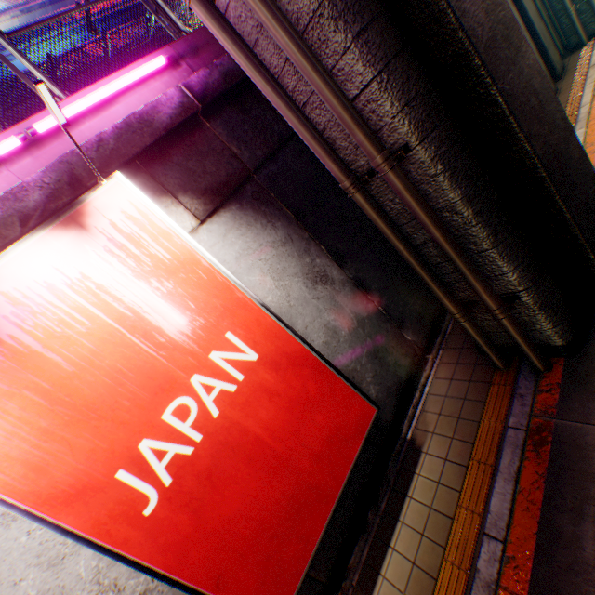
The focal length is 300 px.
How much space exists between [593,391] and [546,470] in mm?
1180

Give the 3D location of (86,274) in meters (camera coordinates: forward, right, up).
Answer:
(2.79, -1.97, 0.21)

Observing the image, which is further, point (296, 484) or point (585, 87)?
point (585, 87)

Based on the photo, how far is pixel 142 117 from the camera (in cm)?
372

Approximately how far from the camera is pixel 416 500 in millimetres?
4379

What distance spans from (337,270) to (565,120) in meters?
3.77

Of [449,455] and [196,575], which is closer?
[196,575]

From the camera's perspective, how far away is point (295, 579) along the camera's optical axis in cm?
333

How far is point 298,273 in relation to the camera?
4781 millimetres

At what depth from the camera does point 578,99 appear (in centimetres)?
868

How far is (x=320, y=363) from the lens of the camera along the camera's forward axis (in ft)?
12.9

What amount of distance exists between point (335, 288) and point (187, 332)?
8.91 feet

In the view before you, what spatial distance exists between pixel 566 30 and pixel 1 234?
17882 millimetres

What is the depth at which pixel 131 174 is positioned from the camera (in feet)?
12.2

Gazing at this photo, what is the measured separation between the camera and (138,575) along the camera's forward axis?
125 inches

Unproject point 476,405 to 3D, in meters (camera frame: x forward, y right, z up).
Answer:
(4.69, 2.82, -1.71)

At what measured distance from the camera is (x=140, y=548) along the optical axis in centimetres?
268

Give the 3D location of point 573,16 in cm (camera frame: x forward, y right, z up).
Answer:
(1052, 975, 995)

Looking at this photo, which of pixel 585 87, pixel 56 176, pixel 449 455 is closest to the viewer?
pixel 56 176

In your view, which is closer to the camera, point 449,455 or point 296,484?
point 296,484

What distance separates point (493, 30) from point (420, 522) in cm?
618

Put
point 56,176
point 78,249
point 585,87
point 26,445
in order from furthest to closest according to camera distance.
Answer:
point 585,87, point 56,176, point 78,249, point 26,445

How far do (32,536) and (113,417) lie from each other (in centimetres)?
144
